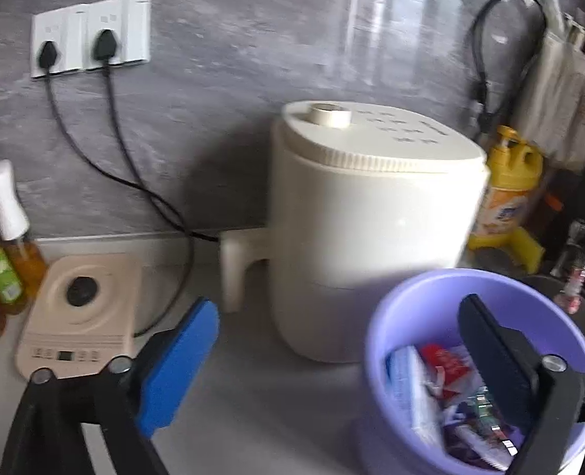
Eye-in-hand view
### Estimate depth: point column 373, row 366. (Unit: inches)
Roughly 7.0 in from the viewpoint.

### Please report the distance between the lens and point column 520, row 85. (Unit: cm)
41.3 cm from the camera.

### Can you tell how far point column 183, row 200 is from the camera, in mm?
That's 445 mm.

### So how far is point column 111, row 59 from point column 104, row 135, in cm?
About 10.4 cm.

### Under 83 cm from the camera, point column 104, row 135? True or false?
True.

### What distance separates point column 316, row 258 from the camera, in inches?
The depth is 10.6 in.

